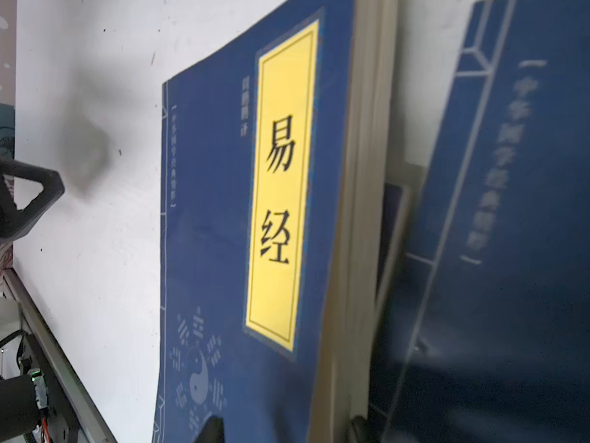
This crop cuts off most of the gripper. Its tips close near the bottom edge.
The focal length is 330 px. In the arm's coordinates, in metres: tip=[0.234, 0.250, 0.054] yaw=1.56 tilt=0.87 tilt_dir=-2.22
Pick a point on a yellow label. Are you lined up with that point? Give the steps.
Yellow label: at (282, 187)
Where the gripper would land if lowered straight down: (304, 417)
Gap right in the picture ≈ -0.011 m
Gap up in the picture ≈ 0.069 m
Picture right, in the arm's axes = (cos(yaw), sin(yaw)) = (cos(1.56), sin(1.56)) = (0.011, 1.000)
Picture up, in the arm's axes = (-sin(yaw), cos(yaw)) = (-1.000, 0.011)
Move = gap right * picture right + gap up * picture up = -0.011 * (0.011, 1.000) + 0.069 * (-1.000, 0.011) = (-0.069, -0.010) m
New position = tip + move = (0.234, 0.250) + (-0.069, -0.010) = (0.165, 0.240) m
Length of the move = sqrt((-0.069)^2 + (-0.010)^2) = 0.070 m
Lined up (within 0.02 m)? 0.070 >= 0.02, so no
